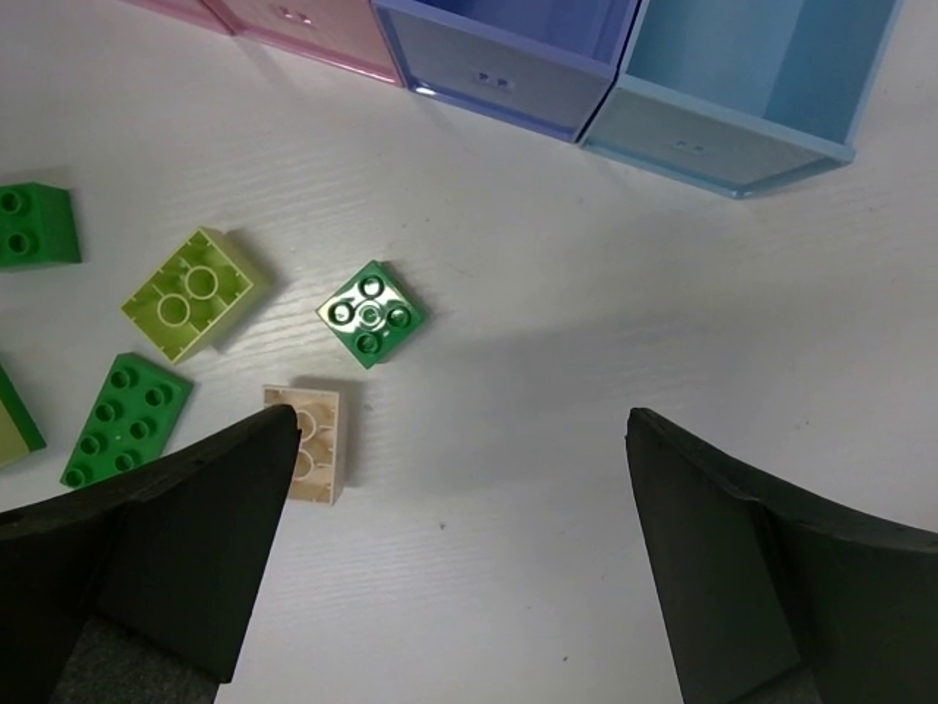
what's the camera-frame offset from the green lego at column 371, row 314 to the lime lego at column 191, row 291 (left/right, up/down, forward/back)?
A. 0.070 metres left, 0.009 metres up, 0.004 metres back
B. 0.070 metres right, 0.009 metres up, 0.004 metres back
A
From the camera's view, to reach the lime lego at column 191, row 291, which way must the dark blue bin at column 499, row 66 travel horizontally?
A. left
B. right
A
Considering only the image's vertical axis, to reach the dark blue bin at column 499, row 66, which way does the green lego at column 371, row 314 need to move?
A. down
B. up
B
